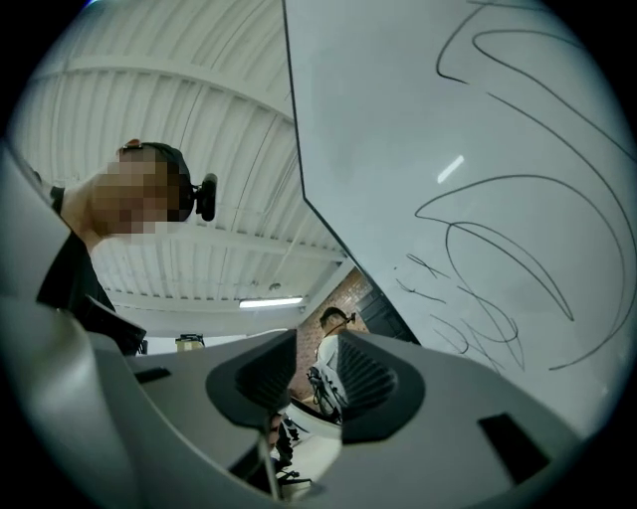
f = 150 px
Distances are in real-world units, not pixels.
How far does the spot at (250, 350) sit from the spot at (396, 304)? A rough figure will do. around 26 cm
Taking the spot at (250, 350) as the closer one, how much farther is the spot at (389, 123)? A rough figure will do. around 7 cm
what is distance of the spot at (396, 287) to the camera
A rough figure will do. around 24 cm
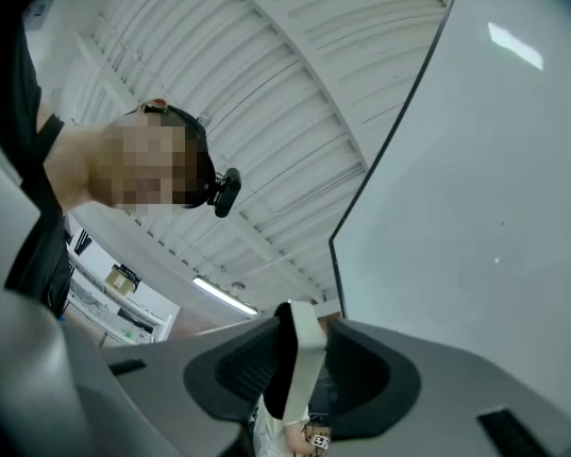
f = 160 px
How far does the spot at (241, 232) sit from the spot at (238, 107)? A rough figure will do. around 131 cm
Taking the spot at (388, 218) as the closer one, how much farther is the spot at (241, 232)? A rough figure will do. around 165 cm
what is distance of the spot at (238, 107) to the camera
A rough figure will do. around 128 cm
